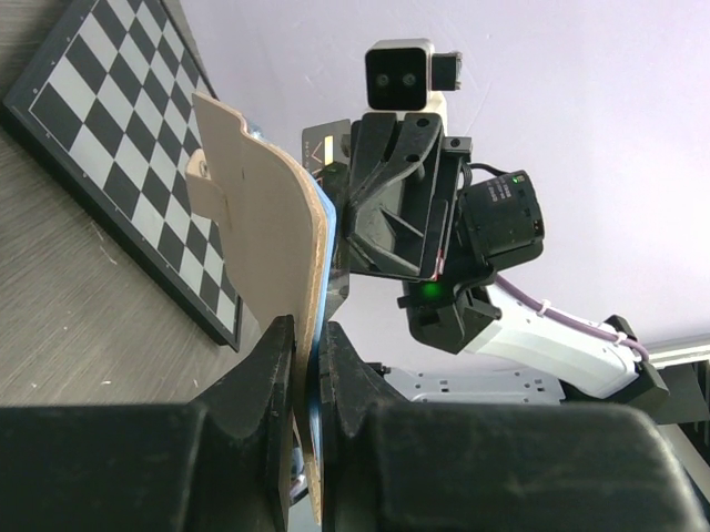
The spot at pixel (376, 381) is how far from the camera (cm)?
Approx. 9.2 cm
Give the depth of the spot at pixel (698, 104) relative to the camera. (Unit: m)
Approx. 0.705 m
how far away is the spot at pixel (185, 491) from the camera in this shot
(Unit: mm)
Approx. 34 mm
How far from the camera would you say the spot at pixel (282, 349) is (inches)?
Approx. 4.4 in
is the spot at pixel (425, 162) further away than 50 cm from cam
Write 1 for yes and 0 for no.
0
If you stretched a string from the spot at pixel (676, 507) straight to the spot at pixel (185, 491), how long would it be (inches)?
Approx. 1.3 in
